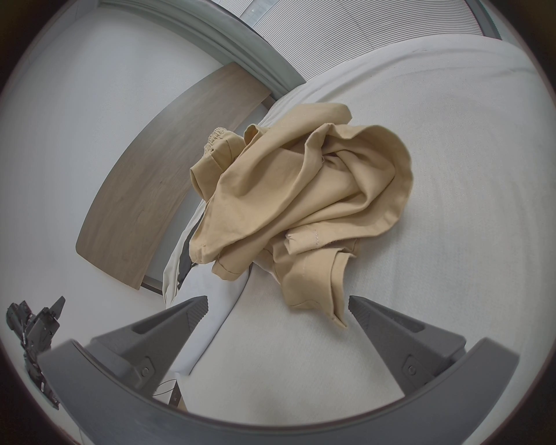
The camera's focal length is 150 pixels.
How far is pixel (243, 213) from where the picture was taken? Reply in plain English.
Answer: That's 11.6 centimeters.
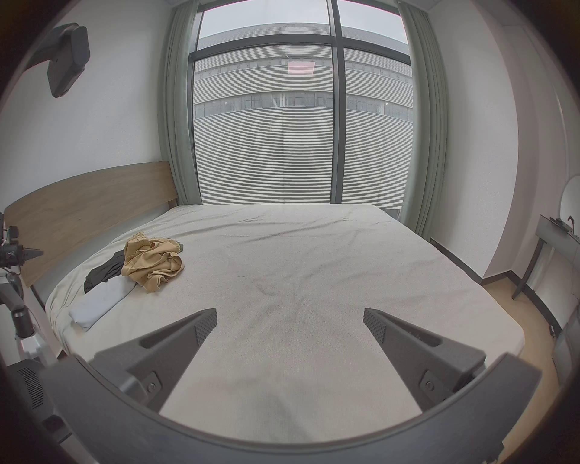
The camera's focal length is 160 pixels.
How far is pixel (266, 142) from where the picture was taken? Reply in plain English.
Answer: That's 132.0 centimeters.
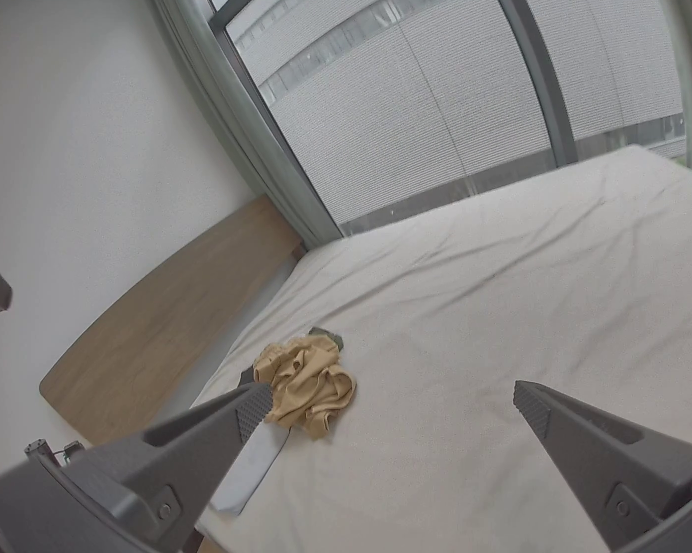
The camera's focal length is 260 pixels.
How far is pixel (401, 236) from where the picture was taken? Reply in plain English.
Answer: That's 115.9 centimeters.
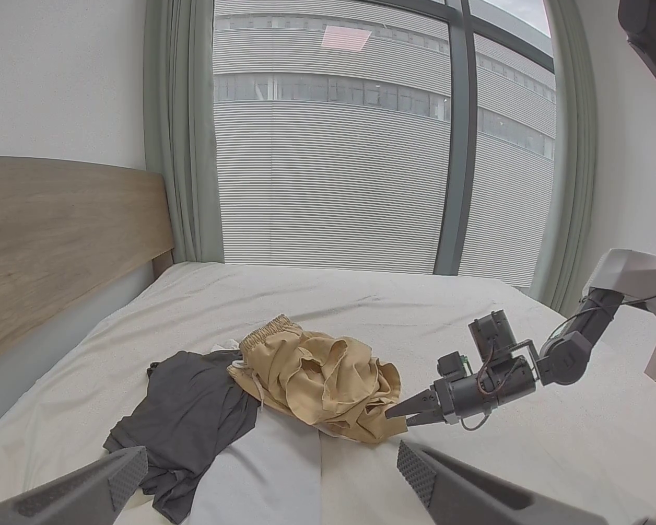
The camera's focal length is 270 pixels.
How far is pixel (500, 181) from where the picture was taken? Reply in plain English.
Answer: That's 161.4 centimeters.
